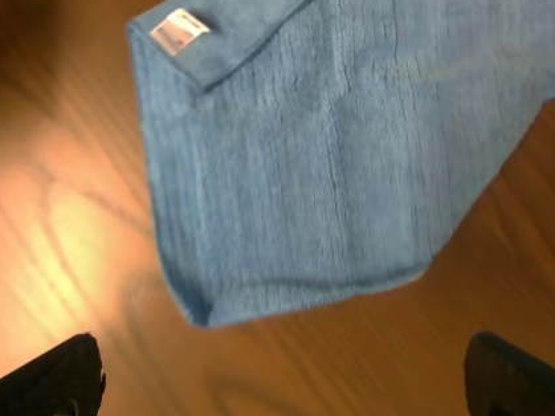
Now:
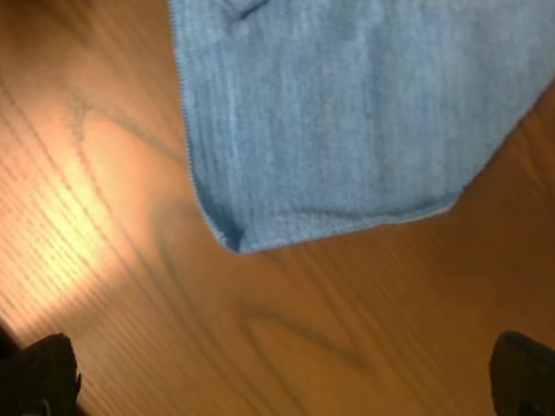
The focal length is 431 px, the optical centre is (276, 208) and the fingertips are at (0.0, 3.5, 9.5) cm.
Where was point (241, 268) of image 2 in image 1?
[211, 342]
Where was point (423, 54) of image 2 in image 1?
[387, 124]
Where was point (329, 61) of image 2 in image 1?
[294, 132]
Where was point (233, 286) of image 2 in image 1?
[205, 361]
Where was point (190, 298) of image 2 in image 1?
[160, 374]
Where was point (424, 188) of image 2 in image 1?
[394, 256]
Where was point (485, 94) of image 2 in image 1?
[449, 164]
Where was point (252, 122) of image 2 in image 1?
[219, 194]
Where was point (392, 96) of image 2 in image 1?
[358, 164]
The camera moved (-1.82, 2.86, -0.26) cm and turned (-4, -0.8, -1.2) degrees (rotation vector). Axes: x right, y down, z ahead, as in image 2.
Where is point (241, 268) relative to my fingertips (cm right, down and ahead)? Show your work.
In image 1: (211, 342)
Lens distortion: small
With the camera's turn undone = (211, 342) rotated by (4, 0.8, 1.2) degrees = (216, 308)
Shift in y = 308 − 268 = 40 px
Pixels from centre = 308 − 208 = 100 px
Depth = (focal length × move down − pixels from centre × move ahead) ÷ shift = (431 × 2.86 − 100 × (-0.26)) ÷ 40 = (1232.66 − (-26)) ÷ 40 = 1258.66 ÷ 40 = 31.5 cm
Right of the camera = (x − centre x) × depth ÷ focal length = (241 − 276) × 31.5 ÷ 431 = -2.6 cm
Down from the camera = (y − centre y) × depth ÷ focal length = (268 − 208) × 31.5 ÷ 431 = 4.4 cm
From the fingertips = (right, down, depth) − fingertips = (-2.6, 4.4, 31.5) − (0.0, 3.5, 9.5) = (-2.6, 0.9, 22.0) cm
Between the fingers? no
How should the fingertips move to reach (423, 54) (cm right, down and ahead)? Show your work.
In image 1: (387, 124)
Lens distortion: small
With the camera's turn undone = (387, 124) rotated by (4, 0.8, 1.2) degrees = (397, 94)
Shift in y = 94 − 54 = 40 px
Pixels from centre = 94 − 208 = -114 px
Depth = (focal length × move down − pixels from centre × move ahead) ÷ shift = (431 × 2.86 − (-114) × (-0.26)) ÷ 40 = (1232.66 − 29.64) ÷ 40 = 1203.02 ÷ 40 = 30.1 cm
Right of the camera = (x − centre x) × depth ÷ focal length = (423 − 276) × 30.1 ÷ 431 = 10.3 cm
Down from the camera = (y − centre y) × depth ÷ focal length = (54 − 208) × 30.1 ÷ 431 = -10.8 cm
From the fingertips = (right, down, depth) − fingertips = (10.3, -10.8, 30.1) − (0.0, 3.5, 9.5) = (10.3, -14.3, 20.6) cm
Between the fingers? no
